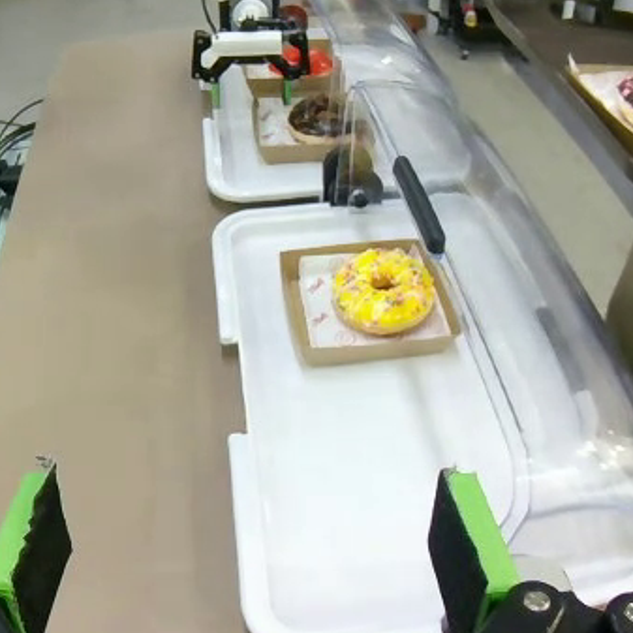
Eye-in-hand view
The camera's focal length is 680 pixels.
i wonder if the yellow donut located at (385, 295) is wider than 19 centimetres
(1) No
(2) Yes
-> 1
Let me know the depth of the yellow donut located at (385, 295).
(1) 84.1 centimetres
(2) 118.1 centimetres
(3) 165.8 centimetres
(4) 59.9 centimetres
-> 4
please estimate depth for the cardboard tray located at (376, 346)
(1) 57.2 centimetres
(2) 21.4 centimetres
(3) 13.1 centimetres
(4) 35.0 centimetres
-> 1
